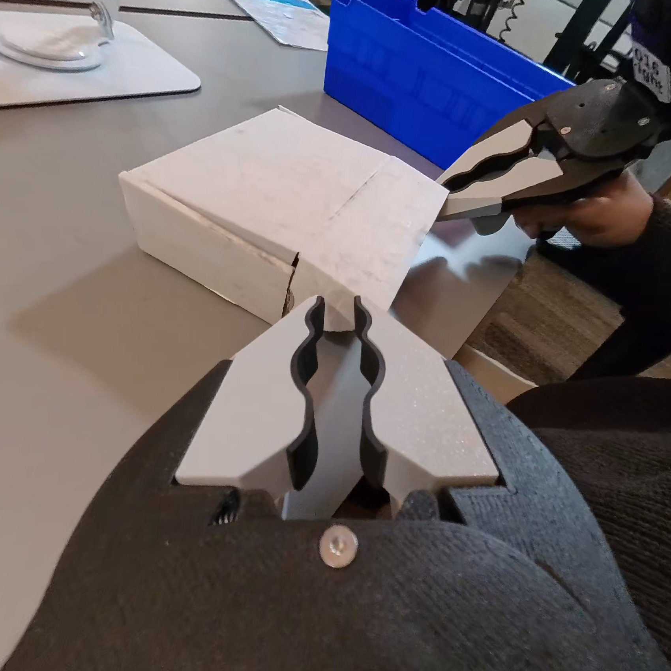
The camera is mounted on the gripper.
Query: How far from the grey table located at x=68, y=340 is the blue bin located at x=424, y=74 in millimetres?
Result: approx 417 mm
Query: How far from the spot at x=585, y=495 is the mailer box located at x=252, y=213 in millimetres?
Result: approx 233 mm
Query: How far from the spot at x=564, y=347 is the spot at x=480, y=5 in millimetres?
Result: approx 3298 mm
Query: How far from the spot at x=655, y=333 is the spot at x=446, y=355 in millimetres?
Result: approx 281 mm
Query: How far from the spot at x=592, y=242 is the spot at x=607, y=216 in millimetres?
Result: approx 31 mm
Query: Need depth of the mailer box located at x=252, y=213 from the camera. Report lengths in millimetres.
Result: 167 mm from the camera.
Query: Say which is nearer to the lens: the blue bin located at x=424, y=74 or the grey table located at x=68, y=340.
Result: The grey table, by the look of it.
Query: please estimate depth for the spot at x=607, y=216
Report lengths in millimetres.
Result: Depth: 251 mm.
